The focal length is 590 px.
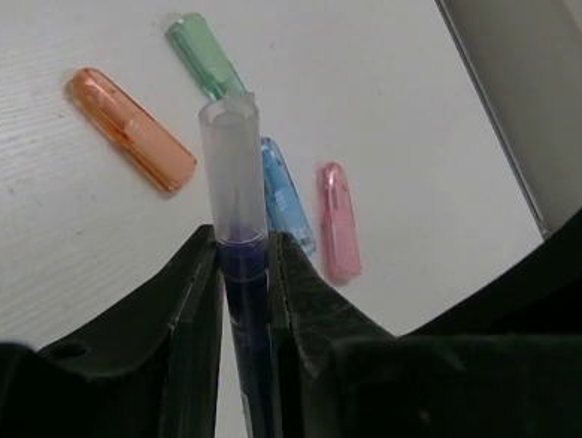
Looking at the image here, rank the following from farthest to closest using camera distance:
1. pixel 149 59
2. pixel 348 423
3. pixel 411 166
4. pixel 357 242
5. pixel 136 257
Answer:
pixel 411 166 > pixel 357 242 > pixel 149 59 > pixel 136 257 > pixel 348 423

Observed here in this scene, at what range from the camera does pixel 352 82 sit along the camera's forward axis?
48.7 centimetres

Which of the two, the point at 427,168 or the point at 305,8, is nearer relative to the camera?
the point at 305,8

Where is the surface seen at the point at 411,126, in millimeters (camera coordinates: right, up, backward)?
(109, 85, -534)

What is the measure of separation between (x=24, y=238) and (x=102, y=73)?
10.0cm

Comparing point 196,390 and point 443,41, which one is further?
point 443,41

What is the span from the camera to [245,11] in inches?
16.38

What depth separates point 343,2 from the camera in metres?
0.506

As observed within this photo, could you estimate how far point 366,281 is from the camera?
1.445ft

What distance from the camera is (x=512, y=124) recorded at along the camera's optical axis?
70.7cm

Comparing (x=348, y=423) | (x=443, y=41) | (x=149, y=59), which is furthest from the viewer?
(x=443, y=41)

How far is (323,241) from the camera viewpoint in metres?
0.416

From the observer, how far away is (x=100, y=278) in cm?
29.8

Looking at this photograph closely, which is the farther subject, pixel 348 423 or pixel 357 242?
pixel 357 242

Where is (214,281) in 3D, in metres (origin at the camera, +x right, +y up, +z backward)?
(-0.015, -0.012, -0.117)

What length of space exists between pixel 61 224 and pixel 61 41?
0.339 ft

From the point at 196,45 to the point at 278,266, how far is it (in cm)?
28.1

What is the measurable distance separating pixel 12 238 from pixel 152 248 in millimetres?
75

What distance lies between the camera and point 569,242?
147 millimetres

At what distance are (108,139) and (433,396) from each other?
12.15 inches

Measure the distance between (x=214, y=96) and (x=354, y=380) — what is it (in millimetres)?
354

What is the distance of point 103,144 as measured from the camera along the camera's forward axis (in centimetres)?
31.5

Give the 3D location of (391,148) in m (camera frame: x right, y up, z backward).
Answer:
(0.086, 0.061, -0.502)
